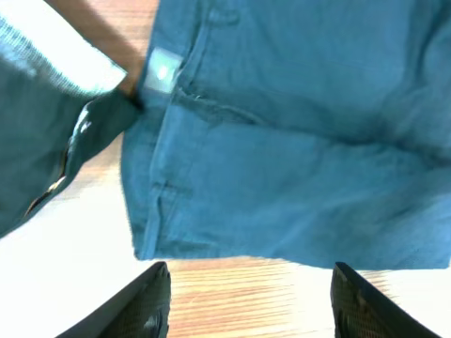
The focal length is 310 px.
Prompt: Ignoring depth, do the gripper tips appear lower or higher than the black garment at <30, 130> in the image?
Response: Lower

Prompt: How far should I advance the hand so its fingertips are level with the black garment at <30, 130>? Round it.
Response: Approx. 0.15 m

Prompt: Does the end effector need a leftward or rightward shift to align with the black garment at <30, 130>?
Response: Left

